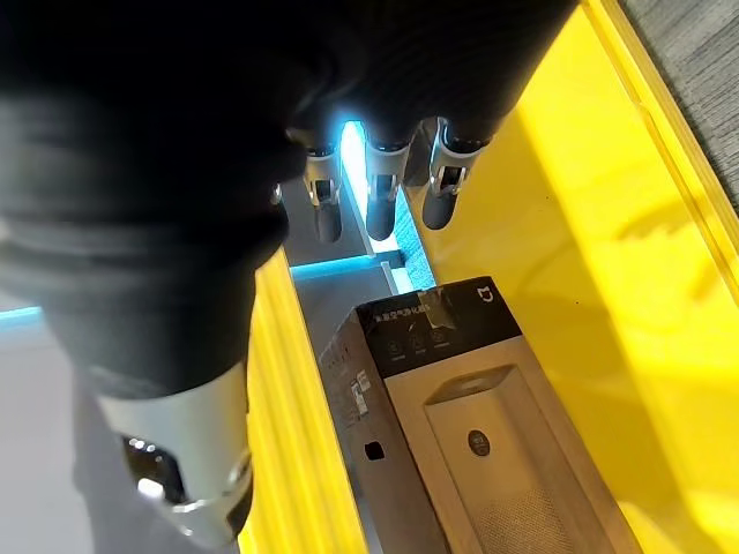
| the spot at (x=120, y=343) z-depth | 64 mm |
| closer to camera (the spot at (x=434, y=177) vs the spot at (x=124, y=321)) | The spot at (x=124, y=321) |
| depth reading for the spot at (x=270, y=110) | 54 mm |
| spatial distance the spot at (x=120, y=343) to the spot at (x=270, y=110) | 49 mm |
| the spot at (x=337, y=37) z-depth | 54 mm |
